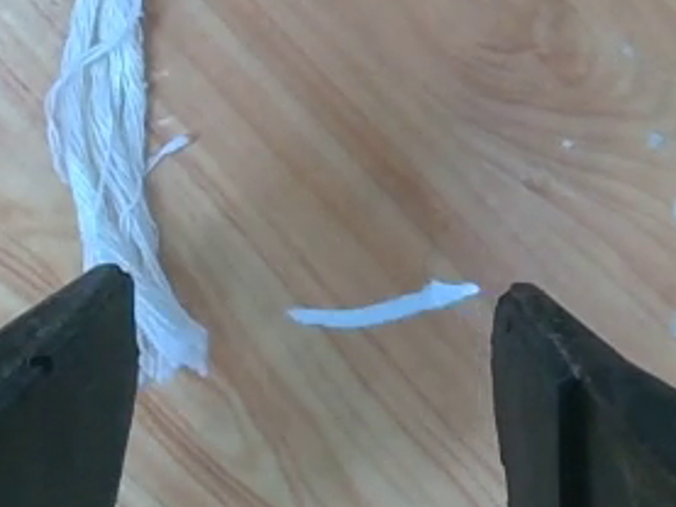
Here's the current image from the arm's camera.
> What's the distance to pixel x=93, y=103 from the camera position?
approx. 6.9 inches
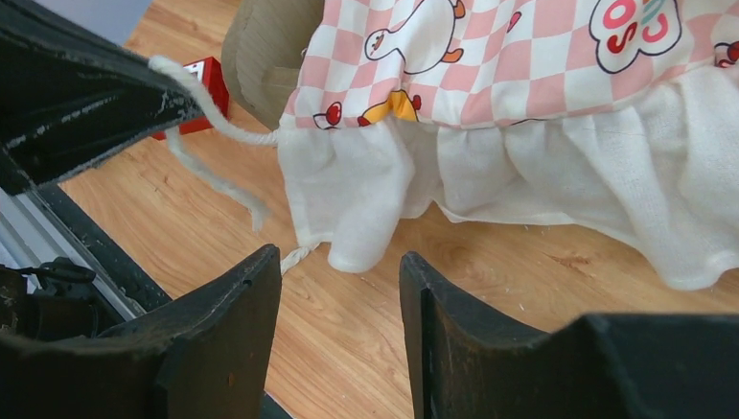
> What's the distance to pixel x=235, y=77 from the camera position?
approx. 9.2 inches
